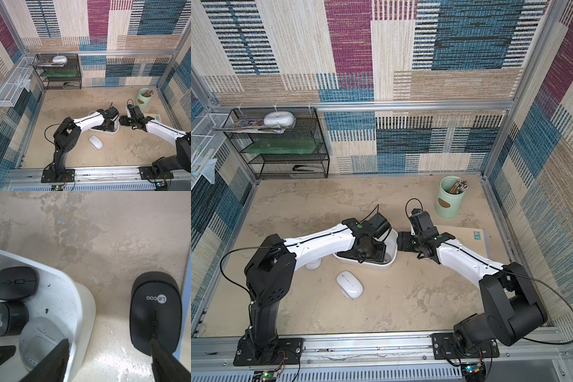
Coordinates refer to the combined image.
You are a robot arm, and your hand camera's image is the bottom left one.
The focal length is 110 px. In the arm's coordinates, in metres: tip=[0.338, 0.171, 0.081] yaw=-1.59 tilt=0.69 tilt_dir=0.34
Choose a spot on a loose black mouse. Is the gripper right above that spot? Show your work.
Loose black mouse: pixel (155, 307)
Where the gripper would land: (122, 330)
Error right in the picture: about 0.043 m
Error up in the picture: about 0.033 m
Picture right, in the arm's axes = (cos(yaw), sin(yaw)) = (cos(-1.59), sin(-1.59)) = (-0.019, -1.000)
Picture up, in the arm's axes = (-sin(yaw), cos(yaw)) = (1.000, -0.019)
Move = error right * picture right + error up * picture up = 0.043 * (-0.019, -1.000) + 0.033 * (1.000, -0.019) = (0.032, -0.044) m
New position = tip + move = (0.338, 0.171) + (0.032, -0.044) = (0.370, 0.127) m
Distance to move = sqrt(0.032^2 + (-0.044)^2) = 0.054 m
Lined up (within 0.02 m)? 0.054 >= 0.02, so no
